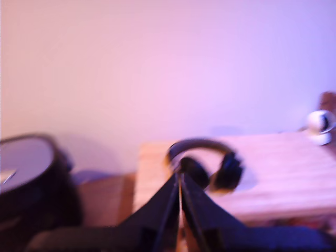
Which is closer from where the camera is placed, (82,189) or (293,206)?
(293,206)

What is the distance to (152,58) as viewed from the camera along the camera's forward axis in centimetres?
65.5

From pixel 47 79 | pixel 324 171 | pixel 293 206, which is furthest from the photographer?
pixel 47 79

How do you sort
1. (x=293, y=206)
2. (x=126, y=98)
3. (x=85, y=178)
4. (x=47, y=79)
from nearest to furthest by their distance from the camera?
(x=293, y=206)
(x=47, y=79)
(x=126, y=98)
(x=85, y=178)

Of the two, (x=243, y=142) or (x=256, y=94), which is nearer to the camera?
(x=243, y=142)

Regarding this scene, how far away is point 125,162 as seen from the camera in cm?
77.6

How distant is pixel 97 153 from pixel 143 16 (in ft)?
1.368

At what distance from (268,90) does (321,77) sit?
0.209 m

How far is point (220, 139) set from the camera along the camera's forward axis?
2.168ft

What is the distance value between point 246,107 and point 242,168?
37.6 cm

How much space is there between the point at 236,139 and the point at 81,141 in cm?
45.1

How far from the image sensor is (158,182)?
50.6cm

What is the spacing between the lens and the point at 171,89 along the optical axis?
709mm

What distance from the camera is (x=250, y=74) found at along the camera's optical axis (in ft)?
2.495

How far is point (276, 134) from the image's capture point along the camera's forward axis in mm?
674

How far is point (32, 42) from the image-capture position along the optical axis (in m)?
0.563

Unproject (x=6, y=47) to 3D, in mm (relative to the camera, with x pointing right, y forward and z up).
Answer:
(-389, 552, 194)

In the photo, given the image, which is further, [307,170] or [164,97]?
[164,97]

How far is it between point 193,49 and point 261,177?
39.4 cm

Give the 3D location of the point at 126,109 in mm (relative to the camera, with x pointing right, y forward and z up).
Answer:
(-139, 699, 65)

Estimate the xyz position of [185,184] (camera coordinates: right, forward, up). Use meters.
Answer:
(0.006, 0.114, -0.026)

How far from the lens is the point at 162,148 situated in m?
0.639

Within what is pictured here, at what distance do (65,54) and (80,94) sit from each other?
0.353 feet
